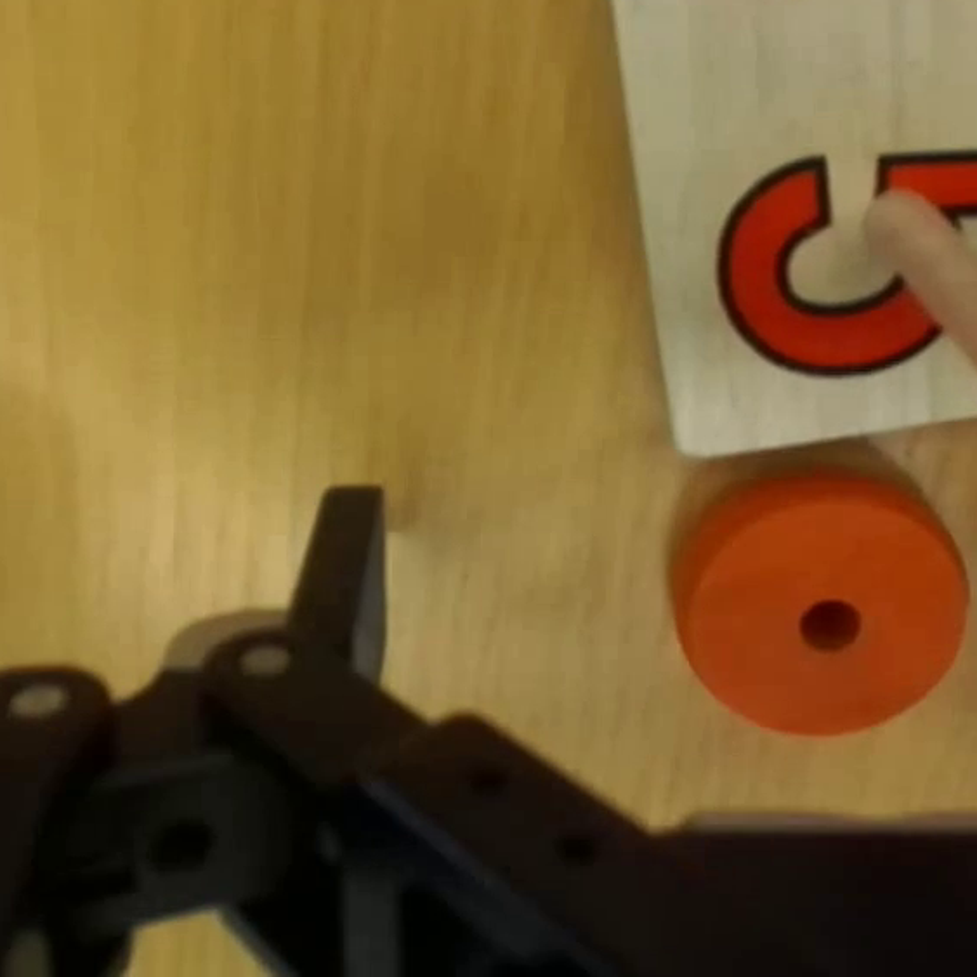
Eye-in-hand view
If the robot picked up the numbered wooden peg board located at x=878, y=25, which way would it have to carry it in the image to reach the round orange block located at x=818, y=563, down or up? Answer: down
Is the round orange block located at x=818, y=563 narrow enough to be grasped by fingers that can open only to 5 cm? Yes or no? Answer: yes
